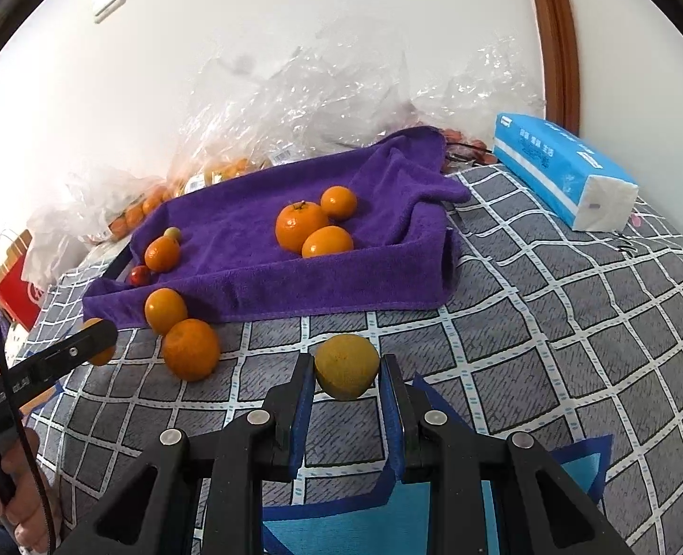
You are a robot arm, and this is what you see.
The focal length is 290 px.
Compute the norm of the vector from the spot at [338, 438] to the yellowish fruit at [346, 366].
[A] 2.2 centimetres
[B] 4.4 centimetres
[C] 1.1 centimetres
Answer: B
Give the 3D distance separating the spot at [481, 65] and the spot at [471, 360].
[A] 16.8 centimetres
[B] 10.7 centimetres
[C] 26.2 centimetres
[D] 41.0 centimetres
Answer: D
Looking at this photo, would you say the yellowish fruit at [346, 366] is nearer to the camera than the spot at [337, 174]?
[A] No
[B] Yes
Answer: B
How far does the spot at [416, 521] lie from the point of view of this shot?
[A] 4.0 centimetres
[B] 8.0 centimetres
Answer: B
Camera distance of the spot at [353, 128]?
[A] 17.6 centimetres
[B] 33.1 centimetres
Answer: B
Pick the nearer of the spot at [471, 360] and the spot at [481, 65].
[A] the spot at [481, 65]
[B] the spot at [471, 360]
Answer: B
